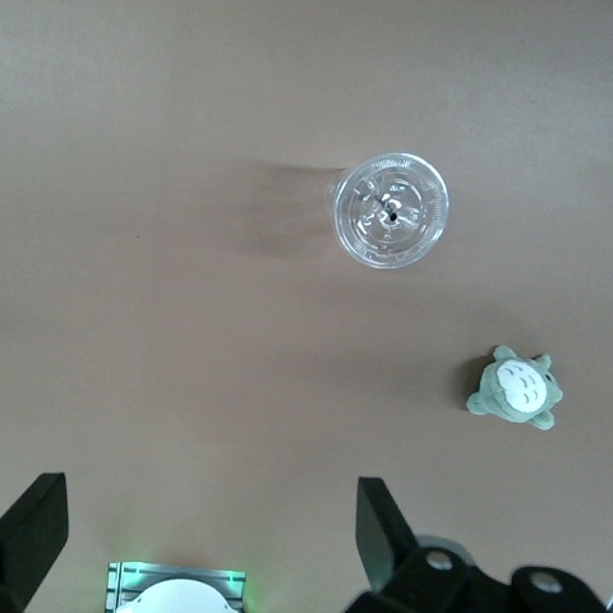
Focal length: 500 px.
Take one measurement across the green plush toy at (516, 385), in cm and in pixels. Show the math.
True size ≈ 10.5 cm
Edges: (481, 377), (562, 396)
Size in pixels = √((562 - 481)² + (396 - 377)²) = 83 px
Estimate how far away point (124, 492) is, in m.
0.66
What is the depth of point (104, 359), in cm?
60.2
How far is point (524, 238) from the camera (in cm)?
58.2
